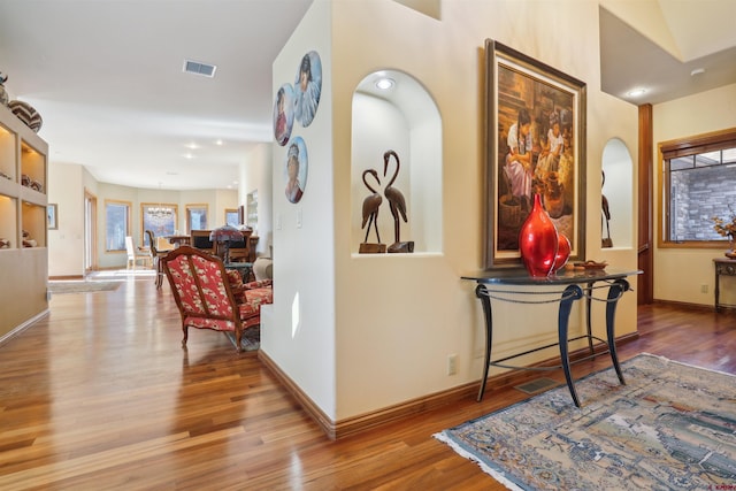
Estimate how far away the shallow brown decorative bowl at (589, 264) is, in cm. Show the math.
Edge pixels: (572, 263), (607, 263)
Actual span ≈ 25.7 cm
Apparent span = 607 − 572 = 35 px
Focal length ≈ 360 px
Distance from the camera = focal length × actual span ÷ apparent span = 360 × 25.7 ÷ 35 = 264.3 cm
